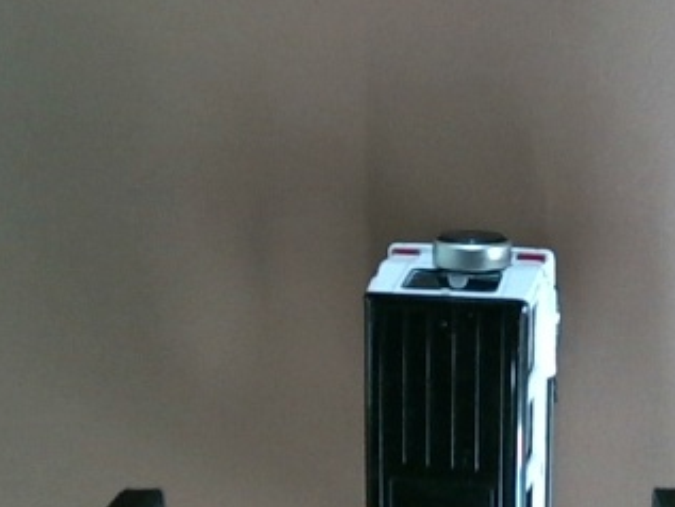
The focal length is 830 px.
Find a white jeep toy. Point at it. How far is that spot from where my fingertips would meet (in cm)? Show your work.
Where the fingertips would meet: at (410, 504), depth ≈ 16.4 cm
White jeep toy: at (463, 309), depth ≈ 20.7 cm
Ahead = object depth − fingertip depth = 20.7 − 16.4 = 4.3 cm
Right of the fingertips ≈ 1.1 cm
Down from the fingertips ≈ -3.3 cm
Total distance = √(ahead² + right² + down²) = √(4.3² + 1.1² + (-3.3)²) = 5.5 cm
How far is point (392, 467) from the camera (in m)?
0.217
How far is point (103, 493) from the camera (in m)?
0.292
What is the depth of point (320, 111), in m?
0.261
